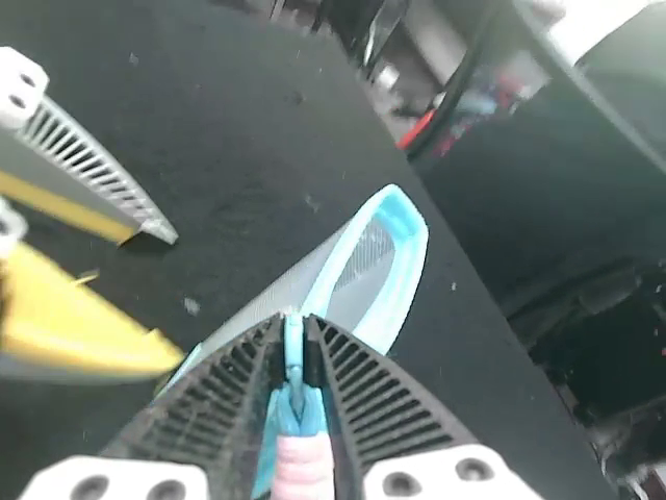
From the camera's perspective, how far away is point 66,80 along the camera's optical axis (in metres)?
0.43

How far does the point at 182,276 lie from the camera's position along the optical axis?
36.7cm

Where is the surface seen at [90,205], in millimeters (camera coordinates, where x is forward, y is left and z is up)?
(174, 87, 15)

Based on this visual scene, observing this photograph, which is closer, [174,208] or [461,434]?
[461,434]

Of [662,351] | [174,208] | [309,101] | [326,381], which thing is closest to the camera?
[326,381]

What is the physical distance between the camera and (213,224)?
1.344 ft

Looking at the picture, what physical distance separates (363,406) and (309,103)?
534mm

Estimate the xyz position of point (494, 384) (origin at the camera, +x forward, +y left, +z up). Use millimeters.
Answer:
(455, -162, -133)

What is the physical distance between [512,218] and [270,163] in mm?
456

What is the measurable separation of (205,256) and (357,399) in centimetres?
31.1

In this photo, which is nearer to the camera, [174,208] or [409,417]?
[409,417]

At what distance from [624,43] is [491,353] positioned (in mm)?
580

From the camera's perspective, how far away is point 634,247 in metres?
0.69

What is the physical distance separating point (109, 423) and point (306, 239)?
0.748ft

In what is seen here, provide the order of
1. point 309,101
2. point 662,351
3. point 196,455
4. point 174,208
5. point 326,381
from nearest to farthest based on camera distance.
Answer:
1. point 196,455
2. point 326,381
3. point 174,208
4. point 309,101
5. point 662,351

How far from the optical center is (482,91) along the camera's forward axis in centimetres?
76.7

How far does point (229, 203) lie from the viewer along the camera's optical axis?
1.414 ft

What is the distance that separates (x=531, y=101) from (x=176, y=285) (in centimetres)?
60.4

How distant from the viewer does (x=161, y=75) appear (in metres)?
0.49

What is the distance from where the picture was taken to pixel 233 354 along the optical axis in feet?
0.36

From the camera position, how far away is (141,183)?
0.40 m

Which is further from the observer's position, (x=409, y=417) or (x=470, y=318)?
(x=470, y=318)

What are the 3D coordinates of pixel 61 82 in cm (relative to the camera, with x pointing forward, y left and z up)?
(42.4, 23.6, 14.6)
